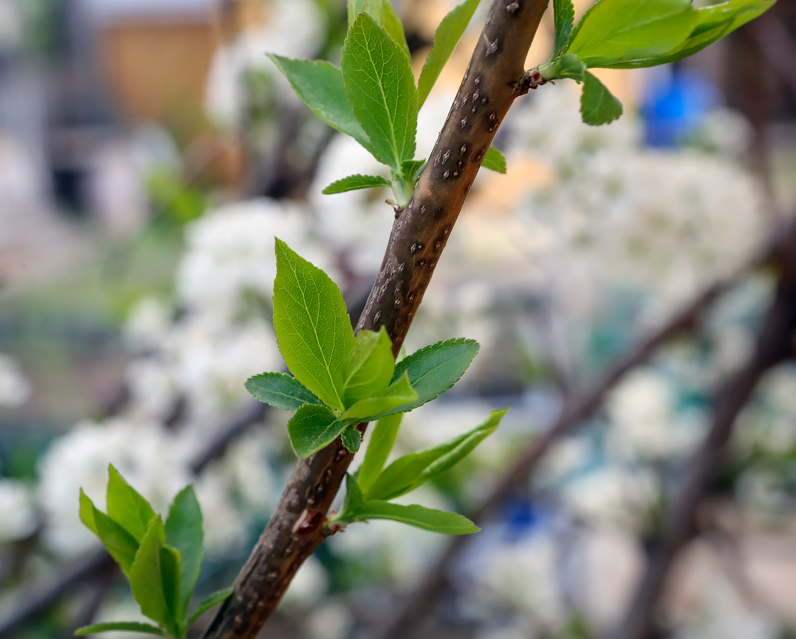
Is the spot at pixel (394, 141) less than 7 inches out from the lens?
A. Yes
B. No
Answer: B.
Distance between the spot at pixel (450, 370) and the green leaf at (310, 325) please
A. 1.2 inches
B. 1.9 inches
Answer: A.
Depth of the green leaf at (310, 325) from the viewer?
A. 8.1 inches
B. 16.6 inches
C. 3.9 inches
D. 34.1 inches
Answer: A.
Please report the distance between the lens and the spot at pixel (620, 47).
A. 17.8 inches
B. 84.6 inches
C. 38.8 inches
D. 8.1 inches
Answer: D.
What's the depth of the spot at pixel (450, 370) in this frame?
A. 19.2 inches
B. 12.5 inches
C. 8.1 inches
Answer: C.
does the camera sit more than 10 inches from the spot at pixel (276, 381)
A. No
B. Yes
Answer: A.
